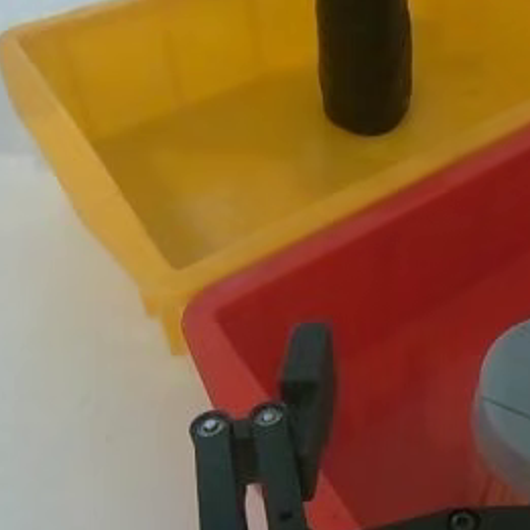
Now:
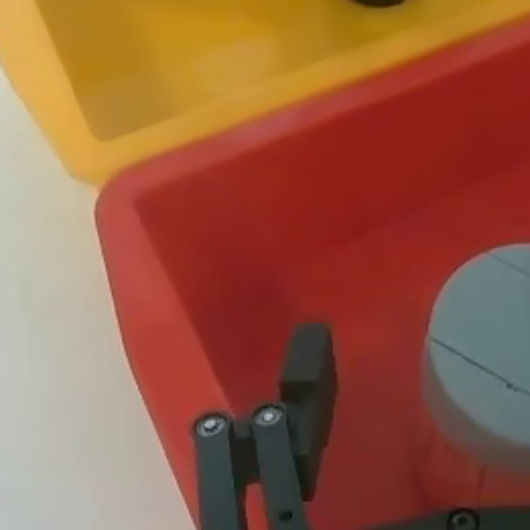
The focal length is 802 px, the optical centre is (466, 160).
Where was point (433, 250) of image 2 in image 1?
[452, 340]
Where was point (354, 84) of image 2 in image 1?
[380, 202]
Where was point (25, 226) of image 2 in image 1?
[87, 356]
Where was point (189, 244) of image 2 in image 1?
[253, 352]
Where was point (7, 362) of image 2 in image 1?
[87, 478]
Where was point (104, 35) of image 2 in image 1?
[135, 181]
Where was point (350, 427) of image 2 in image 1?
[402, 500]
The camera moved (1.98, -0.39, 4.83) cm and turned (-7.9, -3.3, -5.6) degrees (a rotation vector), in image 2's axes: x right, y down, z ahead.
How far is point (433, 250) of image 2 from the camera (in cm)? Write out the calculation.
In image 1: (452, 340)
Lens distortion: small
Without the rotation = (452, 340) rotated by (7.9, 3.3, 5.6) degrees = (486, 227)
Disparity in x = 486 - 433 = 53 px
Pixels from centre = 486 - 466 = 20 px
Depth = (focal length · move right - pixels from centre · move ahead) / disparity = (802 · 1.98 - 20 · 4.83) / 53 = (1587.96 - 96.6) / 53 = 1491.36 / 53 = 28.1 cm
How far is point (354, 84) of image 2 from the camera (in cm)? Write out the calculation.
In image 1: (380, 202)
Lens distortion: small
Without the rotation = (380, 202) rotated by (7.9, 3.3, 5.6) degrees = (428, 85)
Disparity in x = 428 - 354 = 74 px
Pixels from centre = 428 - 466 = -38 px
Depth = (focal length · move right - pixels from centre · move ahead) / disparity = (802 · 1.98 - (-38) · 4.83) / 74 = (1587.96 - (-183.54)) / 74 = 1771.5 / 74 = 23.9 cm
